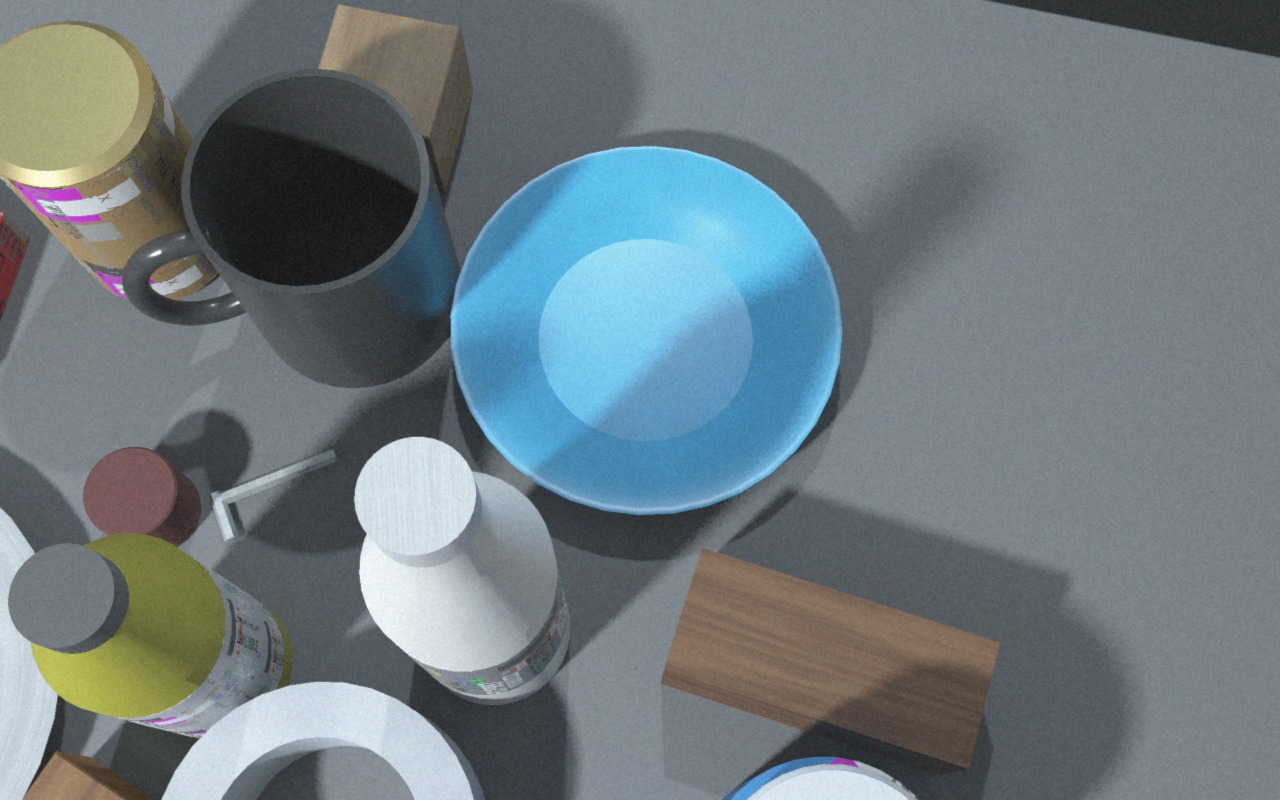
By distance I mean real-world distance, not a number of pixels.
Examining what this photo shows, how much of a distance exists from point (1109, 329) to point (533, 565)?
30.8 cm

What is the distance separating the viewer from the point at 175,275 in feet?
1.952

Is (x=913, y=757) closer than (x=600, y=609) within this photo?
Yes

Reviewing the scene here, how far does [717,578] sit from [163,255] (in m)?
0.234

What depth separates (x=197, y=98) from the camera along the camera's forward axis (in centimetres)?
64.7

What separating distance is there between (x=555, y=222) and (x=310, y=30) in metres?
0.152

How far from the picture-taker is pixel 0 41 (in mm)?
655

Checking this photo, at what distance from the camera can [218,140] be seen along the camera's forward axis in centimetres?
53.4

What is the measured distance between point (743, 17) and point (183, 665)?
382 mm

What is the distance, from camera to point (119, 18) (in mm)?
659

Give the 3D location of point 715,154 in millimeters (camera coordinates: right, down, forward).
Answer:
(33, -109, 642)

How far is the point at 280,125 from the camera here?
0.557 metres

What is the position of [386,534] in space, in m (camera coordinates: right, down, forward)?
(-0.062, 0.033, 0.356)

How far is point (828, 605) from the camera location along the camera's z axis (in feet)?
1.752

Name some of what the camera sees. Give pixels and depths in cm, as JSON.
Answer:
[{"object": "can", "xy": [96, 150], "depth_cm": 50.5}, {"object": "block", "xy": [831, 664], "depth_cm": 52.8}]

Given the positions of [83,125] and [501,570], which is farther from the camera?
[83,125]

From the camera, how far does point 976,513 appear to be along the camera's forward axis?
595 mm

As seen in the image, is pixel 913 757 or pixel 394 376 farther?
pixel 394 376
